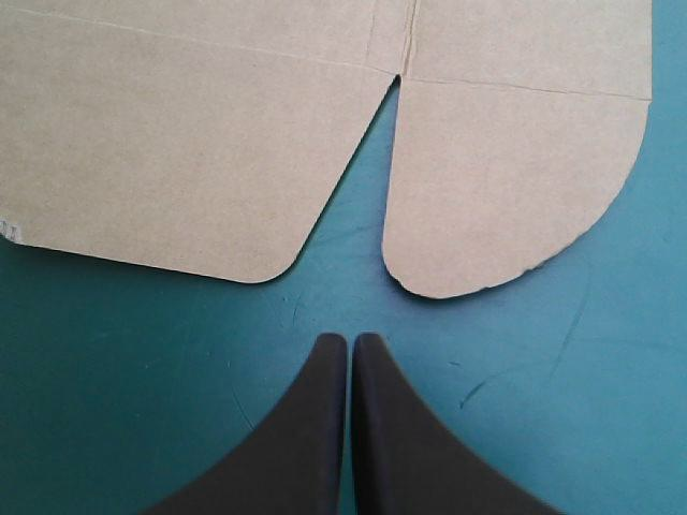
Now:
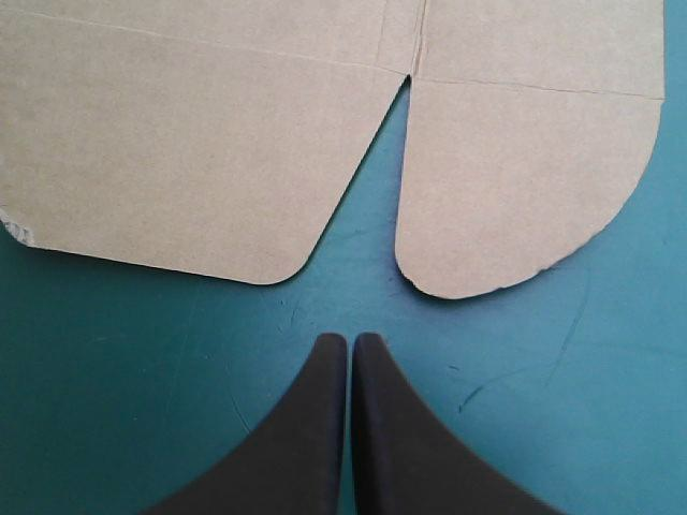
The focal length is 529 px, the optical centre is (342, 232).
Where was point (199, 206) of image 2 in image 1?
[188, 204]
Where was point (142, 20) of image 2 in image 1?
[132, 19]
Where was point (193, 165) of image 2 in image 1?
[183, 163]
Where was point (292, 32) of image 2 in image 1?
[283, 29]
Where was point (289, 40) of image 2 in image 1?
[280, 37]
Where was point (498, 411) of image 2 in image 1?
[497, 411]
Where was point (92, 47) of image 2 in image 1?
[81, 46]
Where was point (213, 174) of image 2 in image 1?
[202, 171]
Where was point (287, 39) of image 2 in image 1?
[278, 35]
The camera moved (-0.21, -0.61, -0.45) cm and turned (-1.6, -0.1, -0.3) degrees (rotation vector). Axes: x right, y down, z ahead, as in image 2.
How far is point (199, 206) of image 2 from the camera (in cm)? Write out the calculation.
Match in image 1: (188, 204)
Lens distortion: small
Corrected for the turn = (188, 204) rotated by (1.6, 0.1, 0.3) degrees = (189, 188)
Disparity in y = 188 - 206 = -18 px
Pixels from centre = 188 - 232 = -44 px
Depth = (focal length · move down - pixels from centre · move ahead) / disparity = (529 · (-0.61) - (-44) · (-0.45)) / (-18) = (-322.69 - 19.8) / (-18) = -342.49 / (-18) = 19.0 cm
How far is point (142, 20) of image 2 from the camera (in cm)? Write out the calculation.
Match in image 1: (132, 19)
Lens distortion: small
Corrected for the turn = (132, 19) rotated by (1.6, 0.1, 0.3) degrees = (132, 1)
Disparity in y = 1 - 20 = -19 px
Pixels from centre = 1 - 232 = -231 px
Depth = (focal length · move down - pixels from centre · move ahead) / disparity = (529 · (-0.61) - (-231) · (-0.45)) / (-19) = (-322.69 - 103.95) / (-19) = -426.64 / (-19) = 22.5 cm
